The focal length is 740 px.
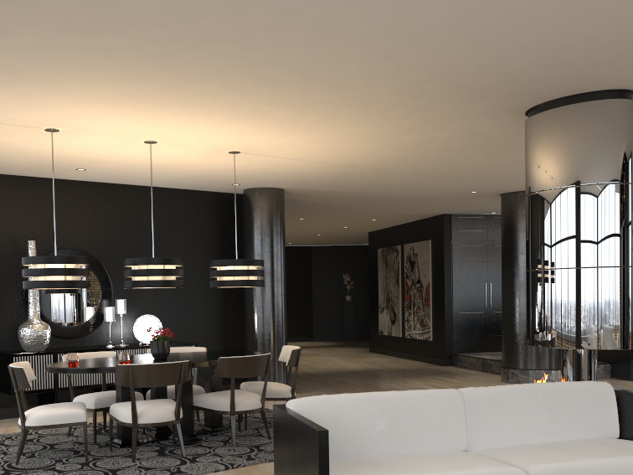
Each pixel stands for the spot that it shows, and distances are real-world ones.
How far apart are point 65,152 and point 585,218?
15.5 feet

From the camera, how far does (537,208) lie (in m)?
5.77

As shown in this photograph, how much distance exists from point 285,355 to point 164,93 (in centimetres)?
331

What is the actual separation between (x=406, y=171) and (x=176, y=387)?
383 centimetres

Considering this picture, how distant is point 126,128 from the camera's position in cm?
625

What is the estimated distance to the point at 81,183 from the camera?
8.83 metres

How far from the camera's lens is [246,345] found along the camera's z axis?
976cm

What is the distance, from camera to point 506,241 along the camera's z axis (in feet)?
35.5

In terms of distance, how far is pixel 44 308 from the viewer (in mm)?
8389

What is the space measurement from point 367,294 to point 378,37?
56.3 feet

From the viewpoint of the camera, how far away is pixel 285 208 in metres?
12.1

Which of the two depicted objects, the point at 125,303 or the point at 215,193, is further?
the point at 215,193

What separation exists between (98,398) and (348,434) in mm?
3543

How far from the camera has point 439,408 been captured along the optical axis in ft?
12.7

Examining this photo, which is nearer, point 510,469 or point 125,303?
point 510,469

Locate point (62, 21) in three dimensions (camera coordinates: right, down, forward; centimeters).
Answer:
(-129, -109, 387)

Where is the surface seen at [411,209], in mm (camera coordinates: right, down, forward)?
(1589, -463, 12587)

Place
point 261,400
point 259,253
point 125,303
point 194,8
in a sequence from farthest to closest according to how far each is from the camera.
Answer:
point 259,253 > point 125,303 > point 261,400 > point 194,8

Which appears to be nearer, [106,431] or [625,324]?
[625,324]

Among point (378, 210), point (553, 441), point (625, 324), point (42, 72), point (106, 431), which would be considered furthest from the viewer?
point (378, 210)

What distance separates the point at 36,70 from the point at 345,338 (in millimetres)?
16791

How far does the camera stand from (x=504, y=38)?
171 inches

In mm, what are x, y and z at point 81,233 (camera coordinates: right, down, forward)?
(-2793, -49, 8769)
